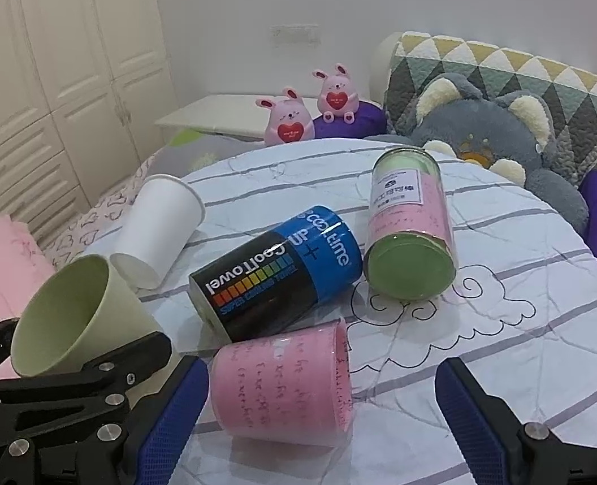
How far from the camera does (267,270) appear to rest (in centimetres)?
21.0

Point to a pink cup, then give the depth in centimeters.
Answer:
[281,387], 15.3 centimeters

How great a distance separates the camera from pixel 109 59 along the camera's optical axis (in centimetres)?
146.0

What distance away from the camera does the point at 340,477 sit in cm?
15.5

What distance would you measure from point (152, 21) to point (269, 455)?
6.947ft

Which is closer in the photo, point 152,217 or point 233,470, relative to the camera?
point 233,470

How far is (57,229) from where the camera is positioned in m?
1.53

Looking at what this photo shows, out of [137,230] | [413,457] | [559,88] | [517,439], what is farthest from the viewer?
[559,88]

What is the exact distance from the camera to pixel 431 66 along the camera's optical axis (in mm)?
857

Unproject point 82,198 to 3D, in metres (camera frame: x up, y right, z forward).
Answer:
(0.258, -1.169, 1.624)

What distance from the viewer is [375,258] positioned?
0.22 meters

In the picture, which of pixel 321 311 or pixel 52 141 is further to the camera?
pixel 52 141

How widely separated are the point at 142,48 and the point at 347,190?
1850 millimetres

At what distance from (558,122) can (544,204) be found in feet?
1.95

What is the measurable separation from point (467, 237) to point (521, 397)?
158mm

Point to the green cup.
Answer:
[72, 314]

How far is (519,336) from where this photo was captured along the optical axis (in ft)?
0.67

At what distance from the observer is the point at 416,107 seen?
0.85m

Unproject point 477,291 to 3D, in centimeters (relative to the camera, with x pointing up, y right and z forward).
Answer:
(-3.6, 13.6, 24.0)
